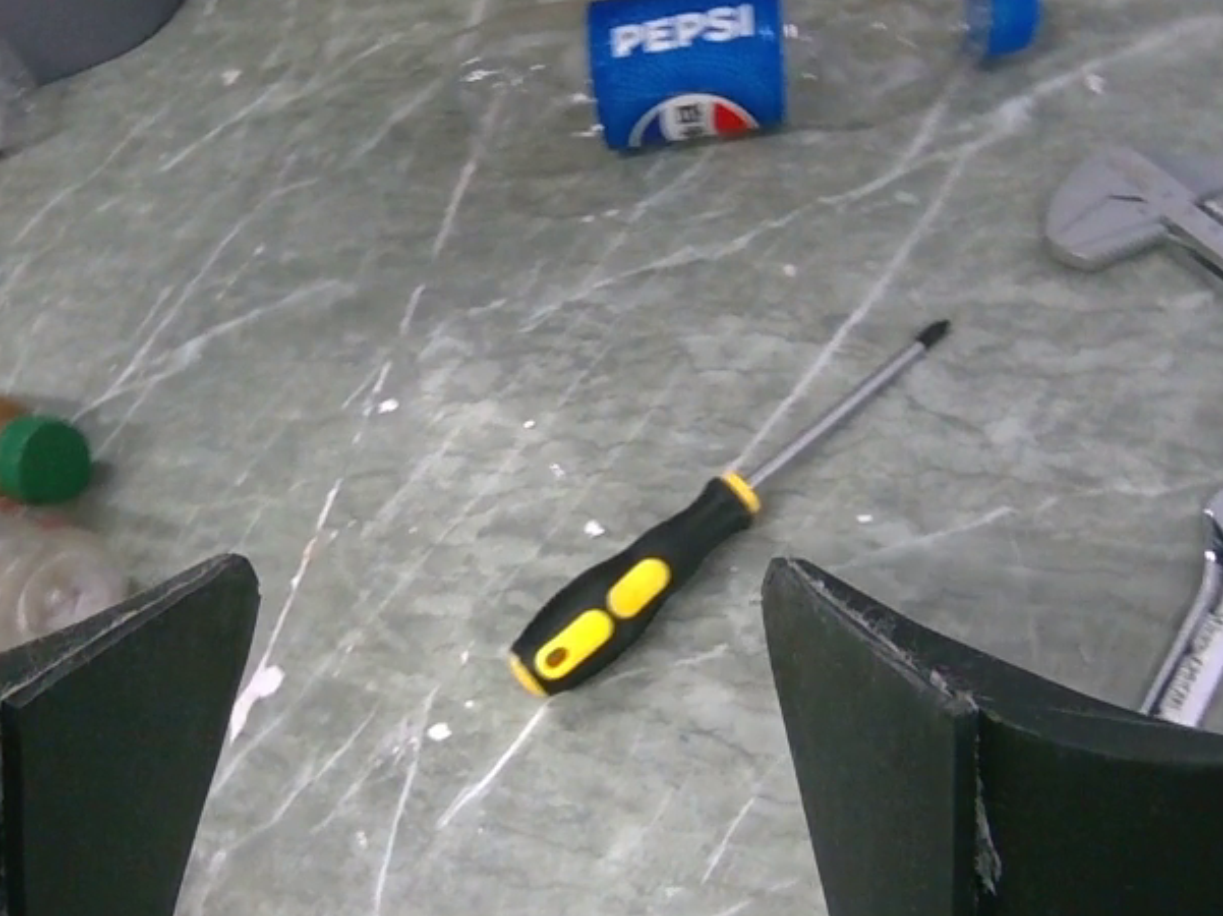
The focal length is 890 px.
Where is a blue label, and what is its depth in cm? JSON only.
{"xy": [686, 51], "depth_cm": 34.7}
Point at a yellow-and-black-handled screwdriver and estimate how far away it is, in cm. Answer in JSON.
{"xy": [589, 623], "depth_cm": 29.5}
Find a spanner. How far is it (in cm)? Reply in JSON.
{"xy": [1219, 206], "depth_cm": 30.0}
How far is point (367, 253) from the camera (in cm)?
42.6
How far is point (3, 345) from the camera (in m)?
0.480
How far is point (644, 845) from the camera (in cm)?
29.1
